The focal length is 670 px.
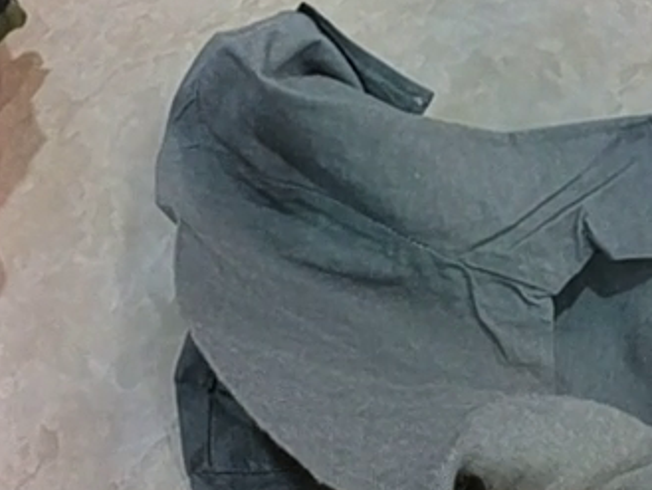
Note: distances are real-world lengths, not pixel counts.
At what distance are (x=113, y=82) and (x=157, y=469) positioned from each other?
250 millimetres

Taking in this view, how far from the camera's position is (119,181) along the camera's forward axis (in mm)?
401

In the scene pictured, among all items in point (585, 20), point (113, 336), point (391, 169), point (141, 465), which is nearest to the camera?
point (391, 169)

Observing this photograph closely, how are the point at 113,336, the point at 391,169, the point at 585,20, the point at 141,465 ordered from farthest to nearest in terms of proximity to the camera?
the point at 585,20, the point at 113,336, the point at 141,465, the point at 391,169

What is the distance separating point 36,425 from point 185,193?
0.165m

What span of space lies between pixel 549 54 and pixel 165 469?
1.088 ft

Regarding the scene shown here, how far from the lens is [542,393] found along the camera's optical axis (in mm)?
298

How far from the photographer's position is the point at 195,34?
0.439 m

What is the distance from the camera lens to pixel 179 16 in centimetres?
44.9

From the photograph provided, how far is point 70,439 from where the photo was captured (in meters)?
0.342

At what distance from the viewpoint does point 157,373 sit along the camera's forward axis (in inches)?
13.80

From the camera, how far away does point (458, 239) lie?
12.21 inches

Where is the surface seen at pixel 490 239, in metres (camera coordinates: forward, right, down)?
(0.310, 0.077, -0.002)

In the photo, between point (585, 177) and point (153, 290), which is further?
point (153, 290)

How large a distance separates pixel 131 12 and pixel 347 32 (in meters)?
0.163

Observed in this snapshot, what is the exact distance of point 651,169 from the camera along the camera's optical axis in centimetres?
30.8

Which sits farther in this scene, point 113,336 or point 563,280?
point 113,336

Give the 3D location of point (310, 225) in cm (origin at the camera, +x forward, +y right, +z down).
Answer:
(30.9, -0.7, -0.9)

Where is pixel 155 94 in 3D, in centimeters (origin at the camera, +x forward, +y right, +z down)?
(42.4, -11.3, -9.5)

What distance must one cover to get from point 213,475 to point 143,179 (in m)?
0.182

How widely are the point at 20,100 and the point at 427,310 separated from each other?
0.319m

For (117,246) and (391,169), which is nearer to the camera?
(391,169)

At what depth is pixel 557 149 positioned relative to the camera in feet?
1.032
